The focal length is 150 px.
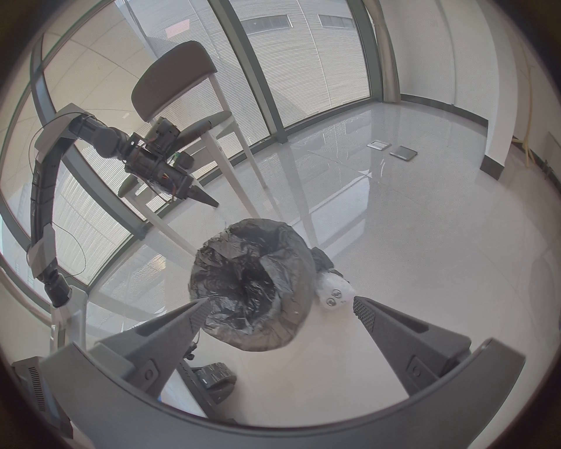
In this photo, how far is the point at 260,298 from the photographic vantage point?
0.23 m

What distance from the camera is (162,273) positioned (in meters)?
0.68

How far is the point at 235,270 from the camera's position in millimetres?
302

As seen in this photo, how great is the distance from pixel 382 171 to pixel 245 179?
801 millimetres

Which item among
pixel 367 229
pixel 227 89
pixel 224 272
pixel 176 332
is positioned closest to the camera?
pixel 176 332

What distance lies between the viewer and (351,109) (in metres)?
1.32

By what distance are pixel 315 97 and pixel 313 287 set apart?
166.2 cm

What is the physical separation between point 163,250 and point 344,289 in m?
1.02

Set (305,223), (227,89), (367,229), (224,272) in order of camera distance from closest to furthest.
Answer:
(224,272) → (367,229) → (305,223) → (227,89)

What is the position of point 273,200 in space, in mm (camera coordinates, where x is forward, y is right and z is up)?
(735, -36, 119)

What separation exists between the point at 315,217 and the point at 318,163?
0.40m

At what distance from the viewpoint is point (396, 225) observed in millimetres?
437

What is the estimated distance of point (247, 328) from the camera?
7.12 inches

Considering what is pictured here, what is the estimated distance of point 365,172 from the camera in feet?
2.11

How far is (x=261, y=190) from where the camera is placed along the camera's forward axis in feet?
2.69

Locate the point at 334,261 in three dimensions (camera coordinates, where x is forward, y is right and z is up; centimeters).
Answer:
(44.7, 16.6, -11.6)

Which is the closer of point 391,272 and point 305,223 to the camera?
point 391,272

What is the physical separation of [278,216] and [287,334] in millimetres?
502

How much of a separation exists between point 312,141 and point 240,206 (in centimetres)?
72.0

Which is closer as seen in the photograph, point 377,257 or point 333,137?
point 377,257

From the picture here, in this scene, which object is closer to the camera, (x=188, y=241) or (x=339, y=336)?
(x=339, y=336)

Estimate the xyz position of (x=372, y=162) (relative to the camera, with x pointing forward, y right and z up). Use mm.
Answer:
(672, 472, 316)

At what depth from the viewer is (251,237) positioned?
311mm
